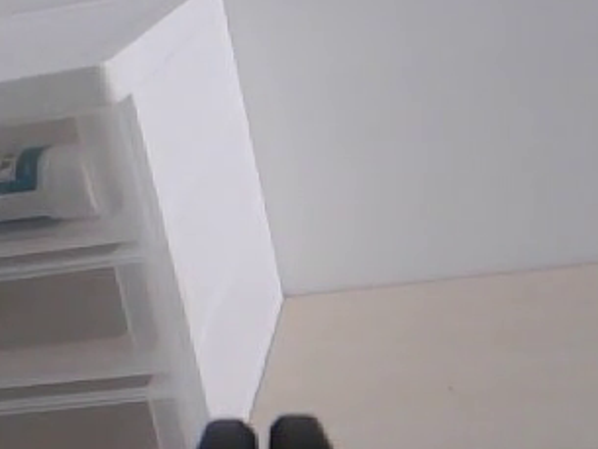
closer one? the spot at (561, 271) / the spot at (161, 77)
spot at (161, 77)
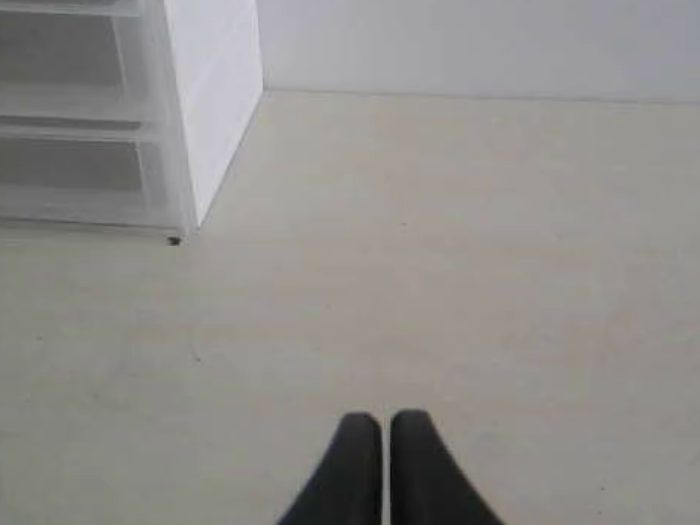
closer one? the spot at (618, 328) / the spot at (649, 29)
spot at (618, 328)
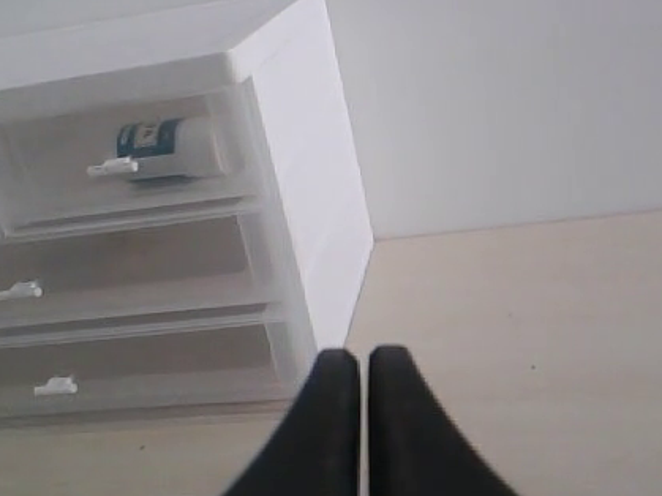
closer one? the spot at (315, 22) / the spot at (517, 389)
spot at (517, 389)
